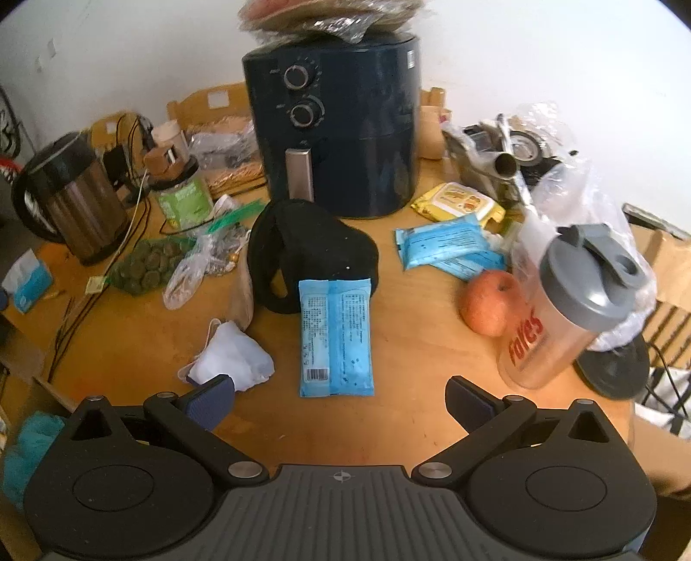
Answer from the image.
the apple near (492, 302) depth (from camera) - 32 cm
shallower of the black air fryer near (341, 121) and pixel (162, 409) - pixel (162, 409)
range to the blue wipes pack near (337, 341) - 33 cm
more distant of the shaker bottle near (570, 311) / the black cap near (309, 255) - the black cap
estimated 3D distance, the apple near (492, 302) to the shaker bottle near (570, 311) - 13 cm
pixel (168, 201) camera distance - 46 cm
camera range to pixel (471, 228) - 40 cm
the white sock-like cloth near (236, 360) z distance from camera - 32 cm
